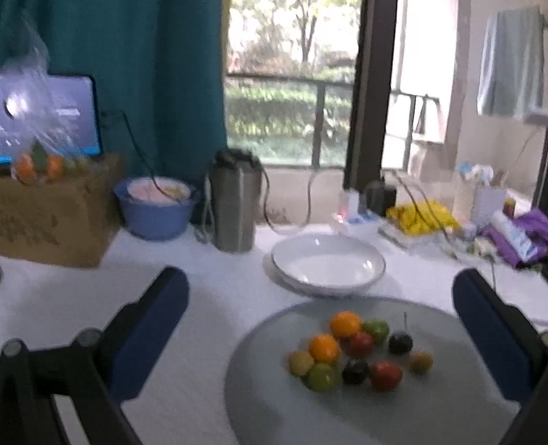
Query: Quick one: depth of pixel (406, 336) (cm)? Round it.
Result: Maybe 32 centimetres.
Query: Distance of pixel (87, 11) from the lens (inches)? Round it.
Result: Approximately 17 inches.
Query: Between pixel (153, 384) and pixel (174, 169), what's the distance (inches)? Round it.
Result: Just about 18 inches.
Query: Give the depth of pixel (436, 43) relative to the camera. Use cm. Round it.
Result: That's 69 centimetres.
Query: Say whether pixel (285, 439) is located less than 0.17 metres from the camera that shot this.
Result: No.
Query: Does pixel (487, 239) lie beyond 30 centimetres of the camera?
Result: Yes.
